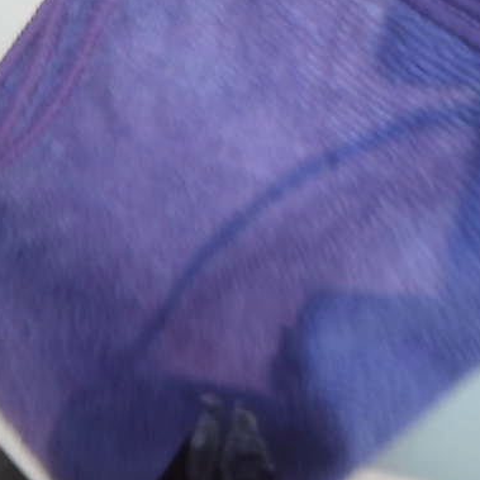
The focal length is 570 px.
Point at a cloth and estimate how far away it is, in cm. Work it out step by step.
Location: (289, 175)
Opposite edges: (30, 22), (459, 380)
Size in pixels = √((459 − 30)² + (380 − 22)²) = 559 px
Physical size ≈ 15.0 cm
Depth = focal length × physical size ÷ size in pixels = 570 × 15.0 ÷ 559 = 15.3 cm
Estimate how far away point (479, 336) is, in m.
0.14
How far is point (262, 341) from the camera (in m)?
0.15
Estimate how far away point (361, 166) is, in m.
0.14
